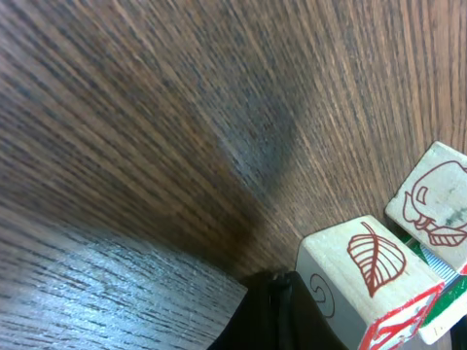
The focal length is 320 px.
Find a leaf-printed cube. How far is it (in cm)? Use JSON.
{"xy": [373, 283], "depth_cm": 8.3}
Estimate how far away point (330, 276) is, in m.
0.085
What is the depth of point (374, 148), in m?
0.088
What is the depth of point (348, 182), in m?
0.090
